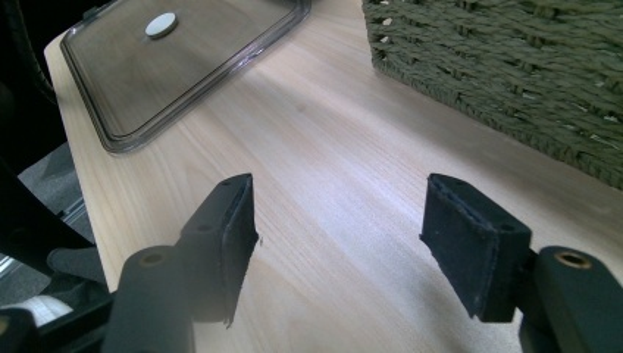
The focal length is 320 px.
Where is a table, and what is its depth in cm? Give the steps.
Location: (331, 147)
Edge pixels: (80, 176), (585, 176)
Size in pixels = 585 - 80 = 505 px
Real size ≈ 30.5 cm
Distance from the camera = focal length * real size / size in pixels = 320 * 30.5 / 505 = 19.3 cm
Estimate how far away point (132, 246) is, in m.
0.187
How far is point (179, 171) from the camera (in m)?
0.208
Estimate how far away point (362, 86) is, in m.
0.198
